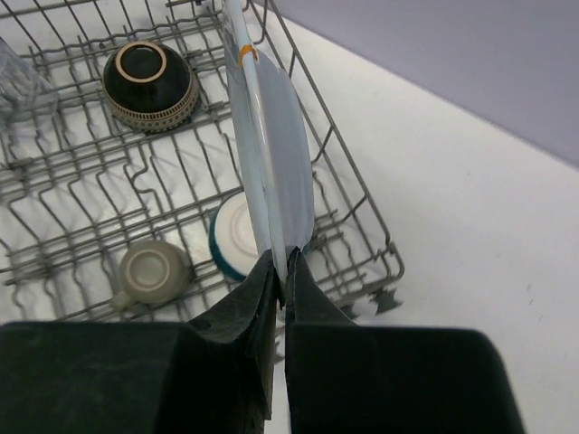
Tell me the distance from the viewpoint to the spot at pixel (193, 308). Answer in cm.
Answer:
Approx. 38.8cm
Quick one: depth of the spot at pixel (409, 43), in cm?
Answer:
Approx. 46.1cm
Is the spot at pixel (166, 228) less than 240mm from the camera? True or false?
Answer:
False
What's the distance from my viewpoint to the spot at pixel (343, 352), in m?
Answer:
Approx. 0.032m
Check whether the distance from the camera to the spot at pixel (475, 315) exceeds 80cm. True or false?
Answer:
False
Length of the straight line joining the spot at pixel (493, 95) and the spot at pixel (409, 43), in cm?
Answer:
Approx. 13.3cm
